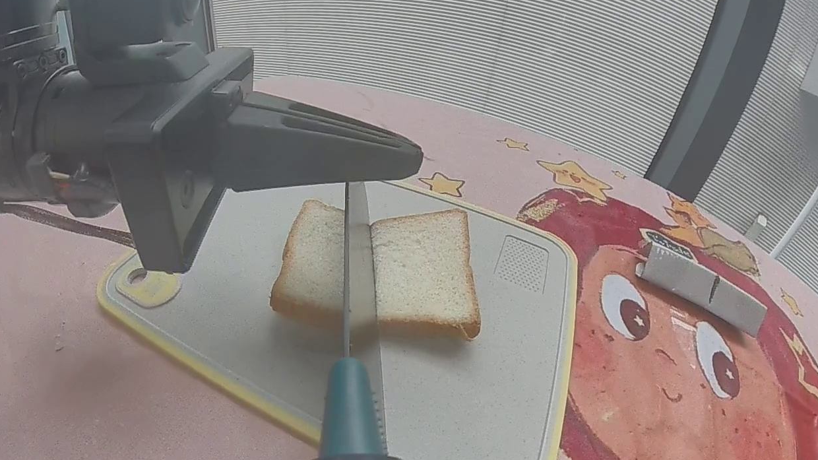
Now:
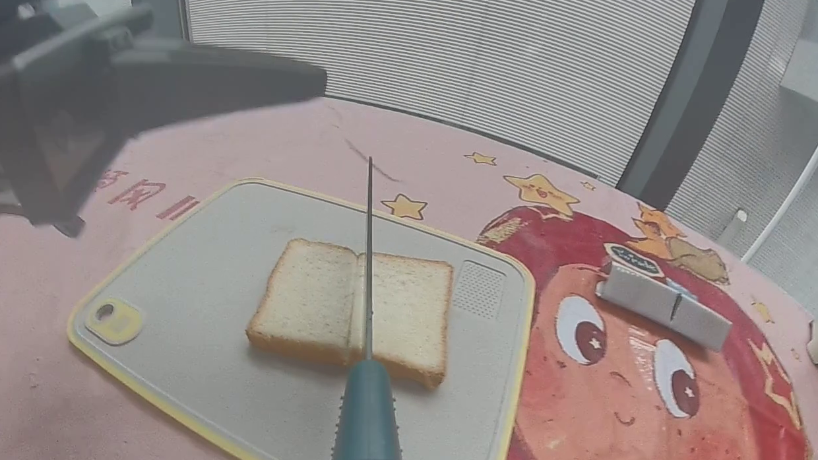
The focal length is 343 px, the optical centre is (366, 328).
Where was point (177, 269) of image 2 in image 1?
[213, 236]
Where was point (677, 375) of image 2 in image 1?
[718, 357]
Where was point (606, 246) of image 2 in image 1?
[641, 231]
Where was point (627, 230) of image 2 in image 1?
[660, 218]
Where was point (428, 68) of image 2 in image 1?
[452, 63]
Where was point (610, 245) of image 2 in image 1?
[645, 230]
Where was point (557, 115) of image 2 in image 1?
[581, 111]
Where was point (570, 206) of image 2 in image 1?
[604, 192]
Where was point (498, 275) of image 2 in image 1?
[540, 250]
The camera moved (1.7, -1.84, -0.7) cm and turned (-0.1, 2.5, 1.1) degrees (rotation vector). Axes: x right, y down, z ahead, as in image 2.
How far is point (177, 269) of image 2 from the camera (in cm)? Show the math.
In image 1: (213, 236)
Lens distortion: too large to triangulate
Depth by eye ≈ 20.5 cm
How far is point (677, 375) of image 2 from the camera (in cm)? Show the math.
In image 1: (718, 357)
Lens distortion: too large to triangulate
Depth by eye ≈ 18.7 cm
